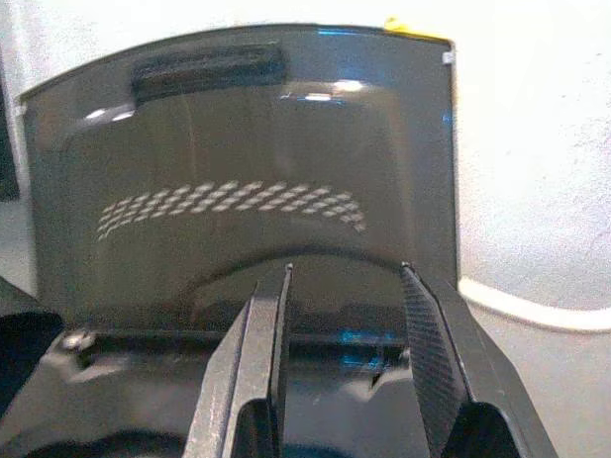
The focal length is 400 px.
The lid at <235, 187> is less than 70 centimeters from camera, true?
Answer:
yes
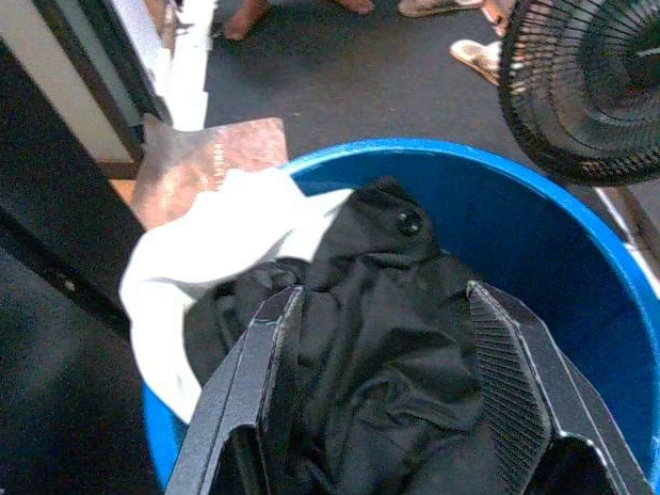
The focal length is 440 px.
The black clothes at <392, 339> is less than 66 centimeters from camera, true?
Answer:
yes
